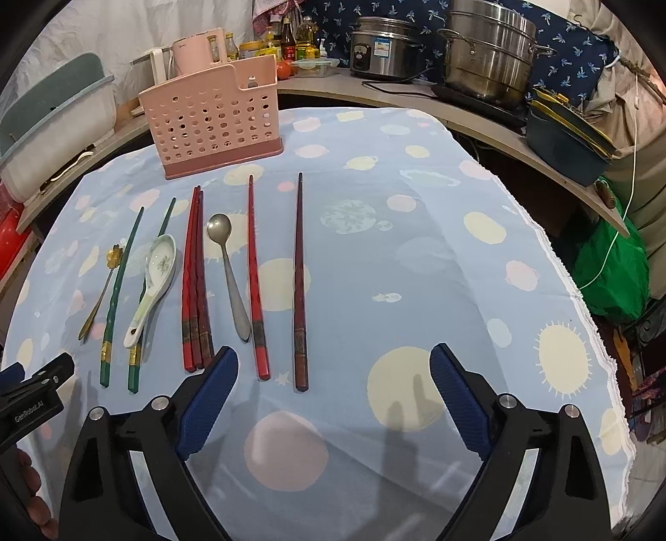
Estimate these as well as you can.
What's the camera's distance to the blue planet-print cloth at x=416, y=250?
8.1in
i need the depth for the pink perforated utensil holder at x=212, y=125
10.4in
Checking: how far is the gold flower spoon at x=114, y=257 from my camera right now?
8.2in
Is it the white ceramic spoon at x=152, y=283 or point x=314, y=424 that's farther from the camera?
the white ceramic spoon at x=152, y=283
